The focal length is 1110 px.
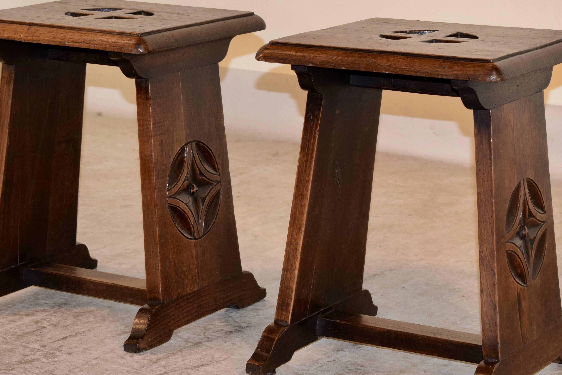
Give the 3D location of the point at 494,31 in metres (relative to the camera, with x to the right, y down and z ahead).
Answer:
(0.48, -0.35, 2.54)

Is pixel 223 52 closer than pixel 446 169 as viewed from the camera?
Yes

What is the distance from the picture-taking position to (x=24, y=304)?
287 centimetres

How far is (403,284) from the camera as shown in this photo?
122 inches

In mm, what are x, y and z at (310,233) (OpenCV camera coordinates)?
(65, 101, 2462)

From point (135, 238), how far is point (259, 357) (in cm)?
111

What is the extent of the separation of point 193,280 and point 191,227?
14cm

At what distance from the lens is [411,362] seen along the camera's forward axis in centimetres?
256

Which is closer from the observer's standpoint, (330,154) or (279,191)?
(330,154)

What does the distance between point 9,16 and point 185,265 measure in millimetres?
730

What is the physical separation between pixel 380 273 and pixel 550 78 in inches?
33.7

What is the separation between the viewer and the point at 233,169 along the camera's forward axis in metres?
4.41

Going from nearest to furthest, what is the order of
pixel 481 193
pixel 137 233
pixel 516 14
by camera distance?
pixel 481 193 < pixel 137 233 < pixel 516 14

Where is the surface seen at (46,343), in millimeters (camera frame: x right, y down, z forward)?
(-554, 368, 2604)

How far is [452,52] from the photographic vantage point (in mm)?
2192

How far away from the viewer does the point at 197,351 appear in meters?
2.58

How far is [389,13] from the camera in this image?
472 cm

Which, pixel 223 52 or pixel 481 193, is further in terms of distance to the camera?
pixel 223 52

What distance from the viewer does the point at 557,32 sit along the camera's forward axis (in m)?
2.52

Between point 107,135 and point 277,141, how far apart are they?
0.76 m

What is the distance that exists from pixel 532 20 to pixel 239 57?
135cm

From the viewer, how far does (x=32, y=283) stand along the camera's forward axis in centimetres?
289

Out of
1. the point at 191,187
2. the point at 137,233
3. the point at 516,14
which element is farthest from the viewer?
the point at 516,14
